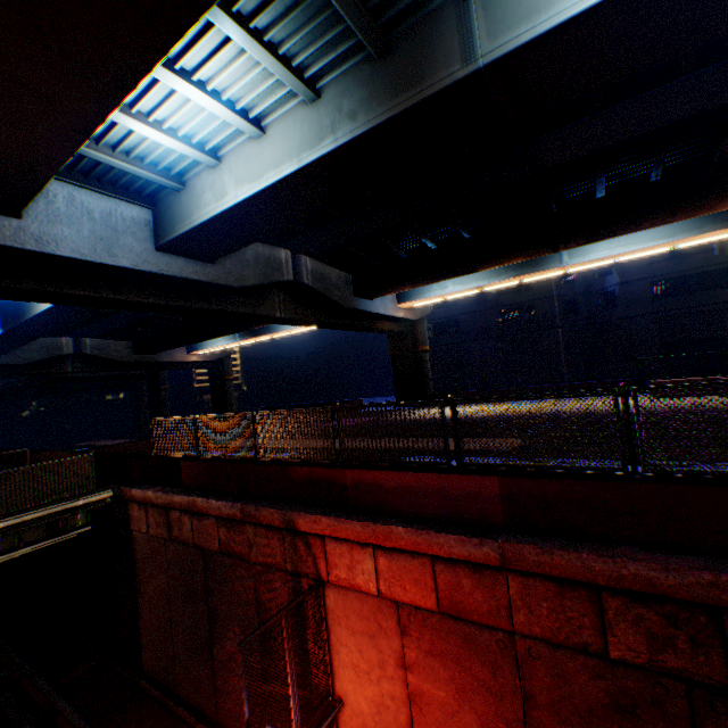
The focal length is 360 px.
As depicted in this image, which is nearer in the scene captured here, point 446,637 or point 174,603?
point 446,637

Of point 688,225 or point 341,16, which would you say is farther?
point 688,225

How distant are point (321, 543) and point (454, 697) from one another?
3.39 metres

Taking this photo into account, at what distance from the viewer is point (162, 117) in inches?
335

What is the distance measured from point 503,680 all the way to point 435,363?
3632 centimetres

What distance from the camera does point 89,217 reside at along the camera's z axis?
1033 cm

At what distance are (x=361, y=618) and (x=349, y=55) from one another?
11.3 m

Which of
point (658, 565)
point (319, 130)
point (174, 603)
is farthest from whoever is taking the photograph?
point (174, 603)

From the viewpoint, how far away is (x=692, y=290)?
2903 centimetres

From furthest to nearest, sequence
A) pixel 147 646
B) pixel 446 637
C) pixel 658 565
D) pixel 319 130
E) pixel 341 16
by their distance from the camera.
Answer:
1. pixel 147 646
2. pixel 319 130
3. pixel 341 16
4. pixel 446 637
5. pixel 658 565

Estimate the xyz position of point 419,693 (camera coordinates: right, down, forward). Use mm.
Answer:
(983, 5866, 6484)

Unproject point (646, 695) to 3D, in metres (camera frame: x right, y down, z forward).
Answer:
(3.65, 4.28, 4.70)

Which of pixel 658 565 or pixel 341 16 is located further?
pixel 341 16

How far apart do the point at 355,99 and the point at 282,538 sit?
31.3 feet

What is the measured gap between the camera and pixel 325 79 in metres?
7.85

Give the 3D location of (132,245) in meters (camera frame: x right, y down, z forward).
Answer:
(-7.13, -3.66, 11.22)

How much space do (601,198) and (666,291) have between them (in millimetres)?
22265

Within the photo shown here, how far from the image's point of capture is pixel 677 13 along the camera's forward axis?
5504 mm

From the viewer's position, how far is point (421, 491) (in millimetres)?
6543

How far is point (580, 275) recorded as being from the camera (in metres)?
35.0

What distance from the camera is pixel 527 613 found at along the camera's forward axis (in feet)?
17.8

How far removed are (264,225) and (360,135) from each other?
4673 millimetres

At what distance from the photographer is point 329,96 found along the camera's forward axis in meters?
7.86
